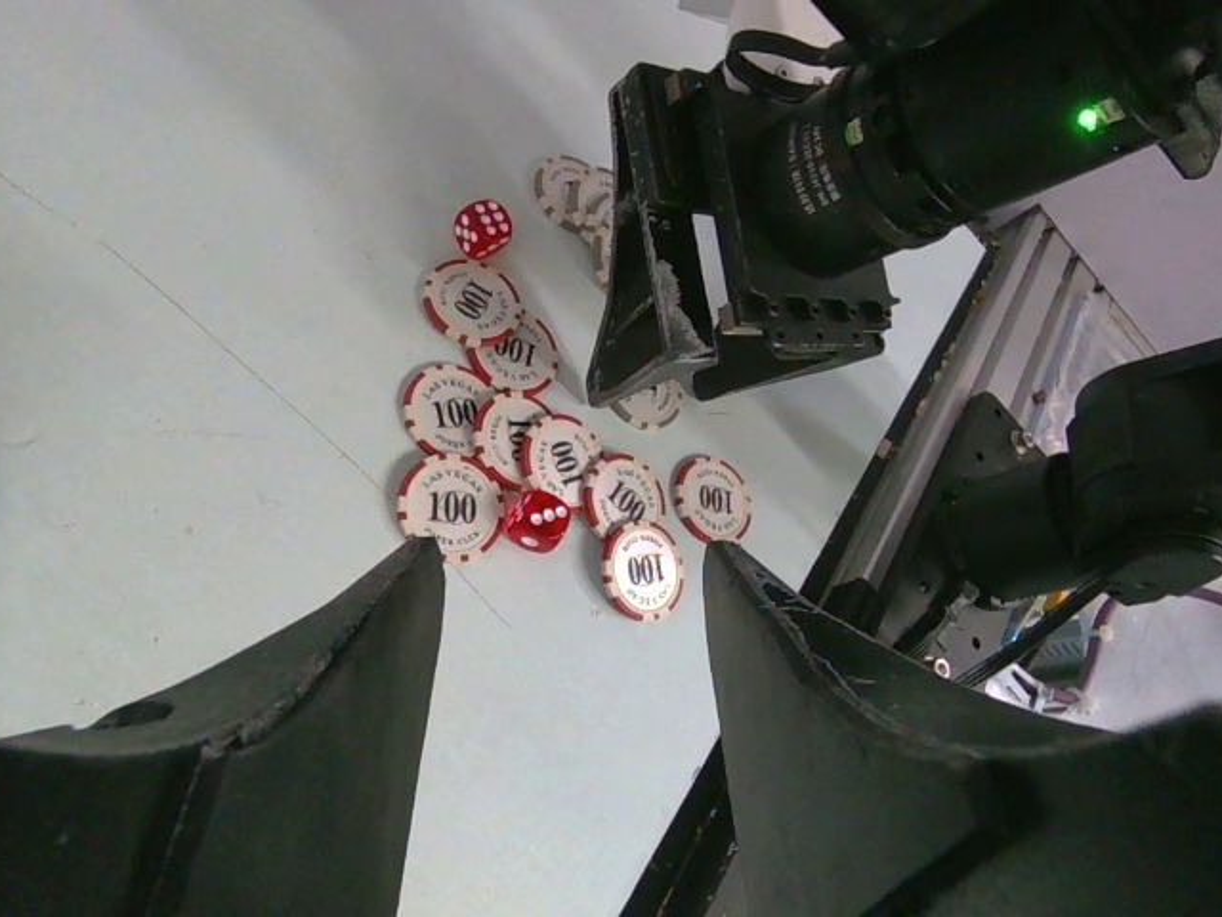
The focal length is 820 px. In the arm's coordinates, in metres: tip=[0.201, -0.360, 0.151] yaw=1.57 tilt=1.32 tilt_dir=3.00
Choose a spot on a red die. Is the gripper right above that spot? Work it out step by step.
Red die: pixel (480, 220)
Where the gripper would land: (358, 669)
Error right in the picture ≈ 0.026 m
Error up in the picture ≈ 0.175 m
Picture right, in the arm's axes = (cos(yaw), sin(yaw)) = (cos(1.57), sin(1.57)) = (0.001, 1.000)
Picture up, in the arm's axes = (-sin(yaw), cos(yaw)) = (-1.000, 0.001)
Move = error right * picture right + error up * picture up = 0.026 * (0.001, 1.000) + 0.175 * (-1.000, 0.001) = (-0.175, 0.026) m
Target = tip + move = (0.201, -0.360) + (-0.175, 0.026) = (0.026, -0.334) m
Distance to move = sqrt((-0.175)^2 + 0.026^2) = 0.177 m
Lined up (within 0.02 m)? 0.177 >= 0.02, so no
